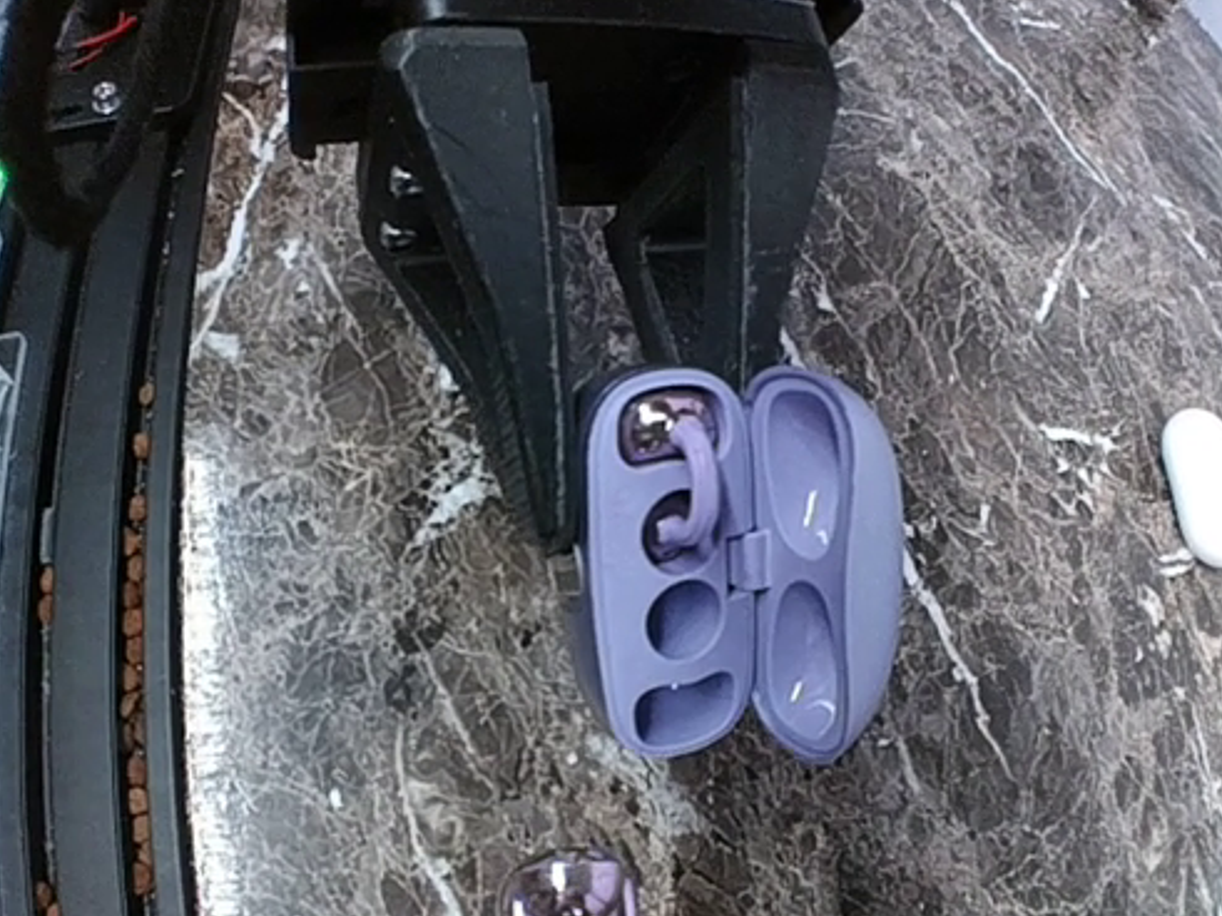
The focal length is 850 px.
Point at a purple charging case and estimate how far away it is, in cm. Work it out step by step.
Position in the image: (775, 613)
Edge pixels: (734, 725), (744, 397)
Apparent size = √((744 − 734)² + (725 − 397)²) = 328 px
Physical size ≈ 5.4 cm
Distance = focal length × physical size / apparent size = 850 × 5.4 / 328 = 14.0 cm
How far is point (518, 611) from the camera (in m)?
0.236
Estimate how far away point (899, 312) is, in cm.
29.2
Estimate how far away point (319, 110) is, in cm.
13.1
